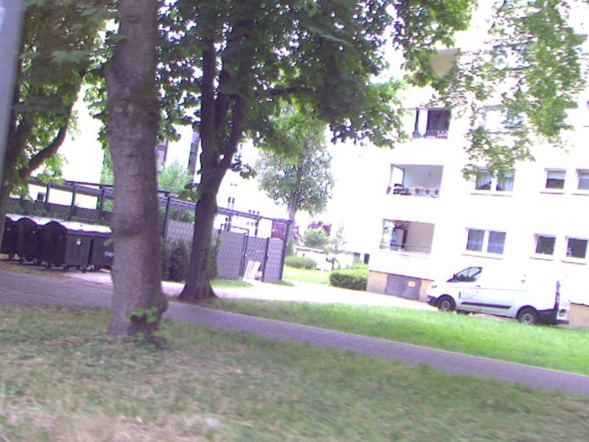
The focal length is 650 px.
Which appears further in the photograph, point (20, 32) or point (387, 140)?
point (387, 140)

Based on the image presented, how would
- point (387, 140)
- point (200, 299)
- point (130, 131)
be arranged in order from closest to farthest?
1. point (130, 131)
2. point (200, 299)
3. point (387, 140)

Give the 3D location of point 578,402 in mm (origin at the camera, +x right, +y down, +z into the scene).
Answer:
(3612, 2226, 8291)

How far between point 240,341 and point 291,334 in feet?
6.36

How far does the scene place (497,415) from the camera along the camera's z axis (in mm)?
7265

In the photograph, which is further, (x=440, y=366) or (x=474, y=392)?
(x=440, y=366)

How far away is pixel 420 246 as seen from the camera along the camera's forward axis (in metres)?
32.6

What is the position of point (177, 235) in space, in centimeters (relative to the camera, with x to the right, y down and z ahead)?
(-405, 49, 2263)

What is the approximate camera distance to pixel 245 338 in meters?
10.4

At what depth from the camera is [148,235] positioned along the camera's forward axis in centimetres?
775

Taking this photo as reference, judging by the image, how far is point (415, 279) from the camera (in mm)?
30529

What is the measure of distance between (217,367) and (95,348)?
1.45 m

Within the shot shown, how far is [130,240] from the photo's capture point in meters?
7.74

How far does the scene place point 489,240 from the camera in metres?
28.9

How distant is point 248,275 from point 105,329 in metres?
19.9

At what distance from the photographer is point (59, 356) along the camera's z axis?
7054mm

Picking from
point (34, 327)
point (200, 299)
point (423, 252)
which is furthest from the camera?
point (423, 252)

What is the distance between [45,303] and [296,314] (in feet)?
18.4

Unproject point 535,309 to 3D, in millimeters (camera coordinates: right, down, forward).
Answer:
(8175, 2925, 22333)

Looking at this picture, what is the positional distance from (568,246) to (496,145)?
15539 millimetres

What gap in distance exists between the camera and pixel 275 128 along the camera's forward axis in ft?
62.2

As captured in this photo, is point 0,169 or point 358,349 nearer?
point 0,169

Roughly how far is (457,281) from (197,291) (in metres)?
11.8
